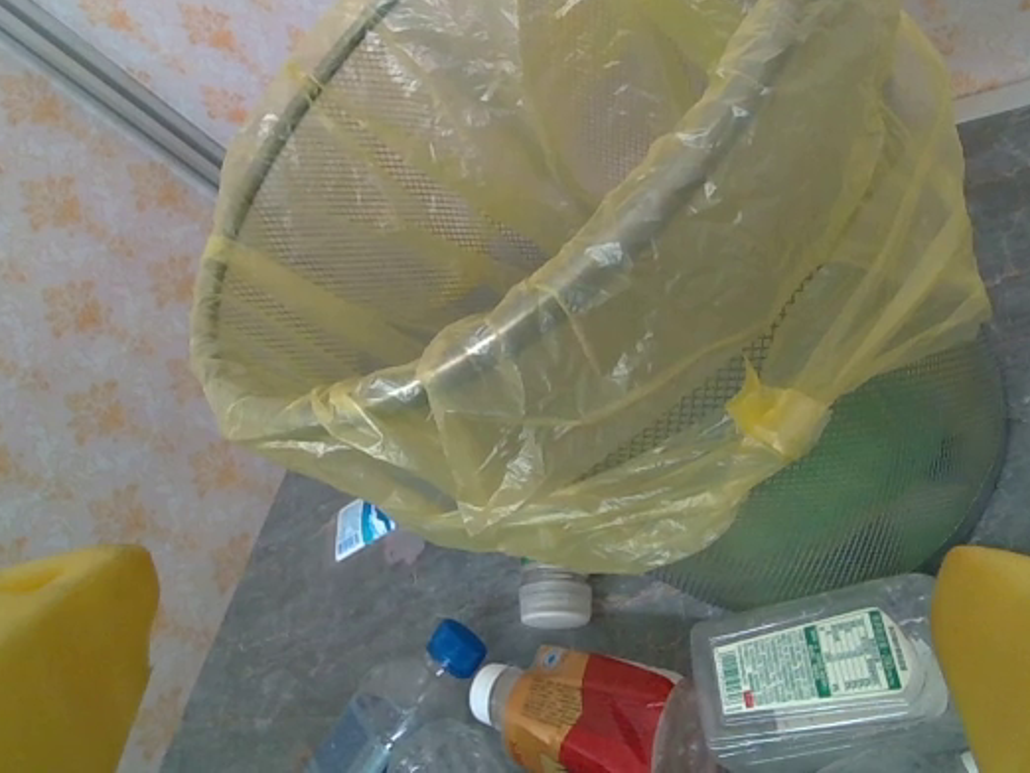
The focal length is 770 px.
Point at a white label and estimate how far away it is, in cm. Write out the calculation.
Pixel: (845, 655)
Edges: (719, 680), (908, 644)
Size in the image = √((908 − 719)² + (680 − 644)²) = 192 px
Real size ≈ 7.6 cm
Depth = focal length × real size / size in the image = 770 × 7.6 / 192 = 30.5 cm
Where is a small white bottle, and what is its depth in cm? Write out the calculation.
Pixel: (557, 596)
Edges: (519, 594), (590, 594)
Size in the image = 590 − 519 = 71 px
Real size ≈ 4.0 cm
Depth = focal length × real size / size in the image = 770 × 4.0 / 71 = 43.4 cm
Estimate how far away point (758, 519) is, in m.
0.266
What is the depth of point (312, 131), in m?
0.348
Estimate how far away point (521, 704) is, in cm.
37.1
